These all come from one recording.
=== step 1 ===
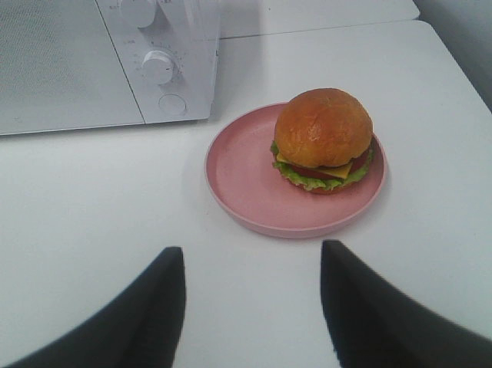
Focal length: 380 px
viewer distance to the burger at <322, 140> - 37.8 centimeters.
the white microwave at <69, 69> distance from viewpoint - 47.4 centimeters.
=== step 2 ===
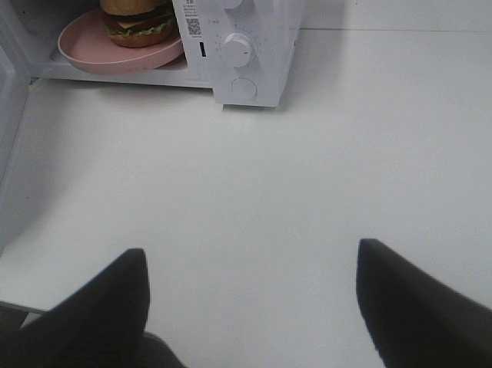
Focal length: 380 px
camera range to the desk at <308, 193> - 45.1 centimeters.
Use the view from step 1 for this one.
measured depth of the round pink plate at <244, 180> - 46.4 centimeters.
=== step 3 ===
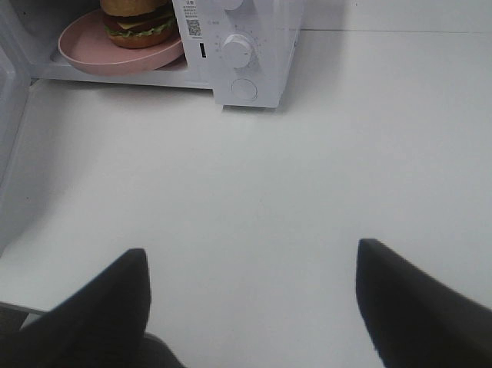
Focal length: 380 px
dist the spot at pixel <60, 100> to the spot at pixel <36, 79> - 5.6 centimeters.
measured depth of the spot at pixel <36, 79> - 63.1 centimeters.
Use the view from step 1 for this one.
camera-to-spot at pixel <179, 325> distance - 11.0 centimeters.
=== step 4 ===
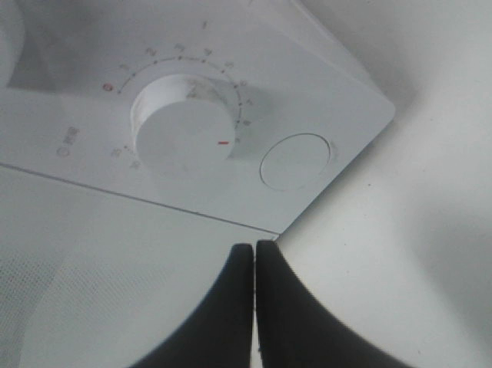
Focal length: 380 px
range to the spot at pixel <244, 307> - 8.1 centimeters.
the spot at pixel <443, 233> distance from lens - 16.8 centimeters.
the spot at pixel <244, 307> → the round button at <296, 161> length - 11.1 centimeters.
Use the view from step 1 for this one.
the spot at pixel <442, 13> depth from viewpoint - 73.5 centimeters.
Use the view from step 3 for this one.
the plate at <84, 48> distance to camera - 60.6 centimeters.
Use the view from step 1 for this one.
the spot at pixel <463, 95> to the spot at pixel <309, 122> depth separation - 15.6 centimeters.
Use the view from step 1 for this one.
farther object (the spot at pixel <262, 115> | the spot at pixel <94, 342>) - The spot at pixel <262, 115>.
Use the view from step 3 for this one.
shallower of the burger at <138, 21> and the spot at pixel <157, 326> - The spot at pixel <157, 326>.
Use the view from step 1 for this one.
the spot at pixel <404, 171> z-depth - 45.9 centimeters.
